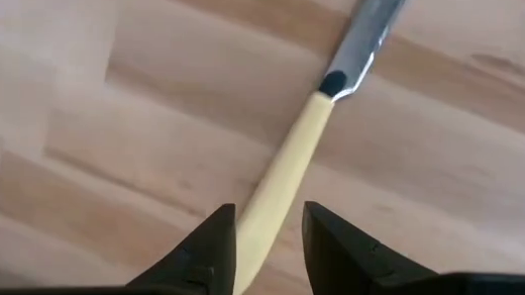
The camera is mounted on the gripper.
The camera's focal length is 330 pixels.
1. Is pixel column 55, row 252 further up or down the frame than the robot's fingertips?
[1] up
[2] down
2
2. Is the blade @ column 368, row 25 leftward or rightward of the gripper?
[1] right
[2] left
1
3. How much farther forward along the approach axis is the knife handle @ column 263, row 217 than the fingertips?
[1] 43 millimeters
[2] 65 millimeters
1
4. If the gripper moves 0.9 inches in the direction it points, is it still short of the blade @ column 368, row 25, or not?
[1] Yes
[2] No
1
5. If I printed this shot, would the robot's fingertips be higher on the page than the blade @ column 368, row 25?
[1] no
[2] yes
1
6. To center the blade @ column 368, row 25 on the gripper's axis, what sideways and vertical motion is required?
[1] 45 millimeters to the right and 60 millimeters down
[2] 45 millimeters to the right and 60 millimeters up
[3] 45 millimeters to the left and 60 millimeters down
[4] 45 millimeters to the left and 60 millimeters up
2
